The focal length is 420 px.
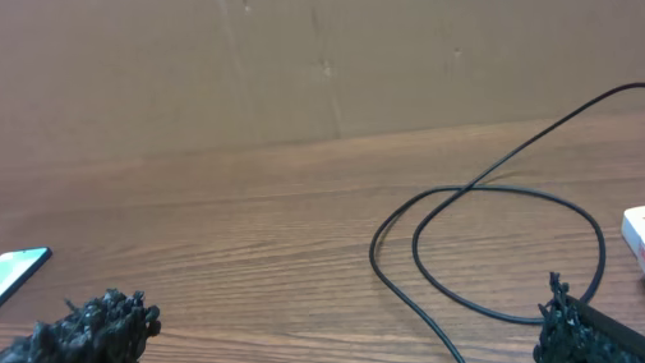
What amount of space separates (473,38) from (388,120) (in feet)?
0.564

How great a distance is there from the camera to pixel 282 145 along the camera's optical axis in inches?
27.69

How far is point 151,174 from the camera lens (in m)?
0.720

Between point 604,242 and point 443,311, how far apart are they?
0.544ft

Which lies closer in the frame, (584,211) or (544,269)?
(544,269)

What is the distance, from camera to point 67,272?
20.55 inches

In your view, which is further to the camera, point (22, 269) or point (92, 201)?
point (92, 201)

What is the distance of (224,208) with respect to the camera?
567mm

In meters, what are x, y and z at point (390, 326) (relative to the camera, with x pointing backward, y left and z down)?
(-0.347, -0.057, 0.120)

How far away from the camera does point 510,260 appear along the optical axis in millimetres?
376

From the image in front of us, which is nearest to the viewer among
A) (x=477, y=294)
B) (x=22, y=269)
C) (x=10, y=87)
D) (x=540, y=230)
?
(x=477, y=294)

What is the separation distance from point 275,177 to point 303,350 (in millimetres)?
310

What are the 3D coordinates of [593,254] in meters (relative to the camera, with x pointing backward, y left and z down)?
(-0.358, -0.242, 0.066)

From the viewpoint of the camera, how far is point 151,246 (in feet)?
1.738

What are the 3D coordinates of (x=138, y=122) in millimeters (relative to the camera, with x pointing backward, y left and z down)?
(-761, 330, -108)

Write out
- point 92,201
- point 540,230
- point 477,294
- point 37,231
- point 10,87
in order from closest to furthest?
point 477,294 < point 540,230 < point 37,231 < point 92,201 < point 10,87

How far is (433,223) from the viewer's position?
445 mm

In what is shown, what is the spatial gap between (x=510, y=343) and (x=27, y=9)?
841mm

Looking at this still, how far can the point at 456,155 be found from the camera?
55.4 centimetres

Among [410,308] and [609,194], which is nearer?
[410,308]

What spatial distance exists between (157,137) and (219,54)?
213mm

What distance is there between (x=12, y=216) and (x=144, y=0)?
1.339ft

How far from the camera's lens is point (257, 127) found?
70.8 centimetres
